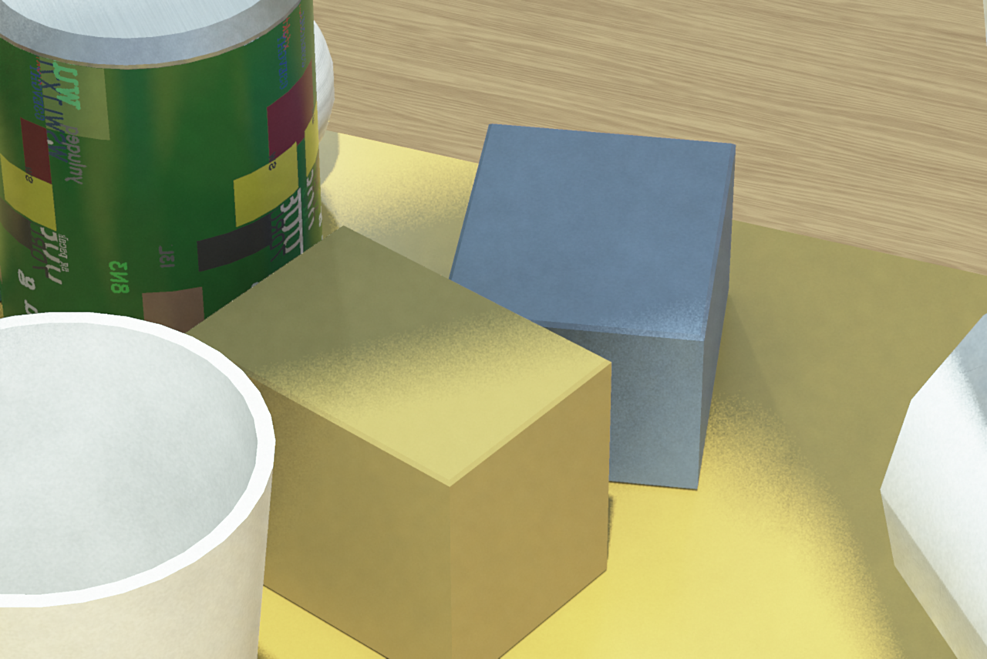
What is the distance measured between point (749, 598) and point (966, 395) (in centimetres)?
17.6

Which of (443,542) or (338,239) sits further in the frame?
(338,239)

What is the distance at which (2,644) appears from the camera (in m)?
0.590

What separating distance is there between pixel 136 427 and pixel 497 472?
0.283 ft

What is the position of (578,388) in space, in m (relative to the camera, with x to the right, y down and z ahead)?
(0.017, 0.012, 0.718)

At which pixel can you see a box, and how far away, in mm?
[420,451], 701 mm

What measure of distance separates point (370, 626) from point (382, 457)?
4.9cm

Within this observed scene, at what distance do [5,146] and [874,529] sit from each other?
0.207 meters

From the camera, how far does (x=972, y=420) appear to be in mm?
582

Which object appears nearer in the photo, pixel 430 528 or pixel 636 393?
pixel 430 528

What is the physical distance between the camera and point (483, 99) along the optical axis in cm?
230.0

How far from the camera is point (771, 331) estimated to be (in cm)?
82.7

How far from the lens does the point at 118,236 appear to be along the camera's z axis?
2.472ft

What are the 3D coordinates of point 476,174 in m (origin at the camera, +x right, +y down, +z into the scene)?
(-0.004, -0.036, 0.803)

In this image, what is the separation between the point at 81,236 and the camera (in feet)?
2.480

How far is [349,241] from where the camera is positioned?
75.7 centimetres

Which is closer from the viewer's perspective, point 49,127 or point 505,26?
point 49,127

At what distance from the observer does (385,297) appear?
0.741m
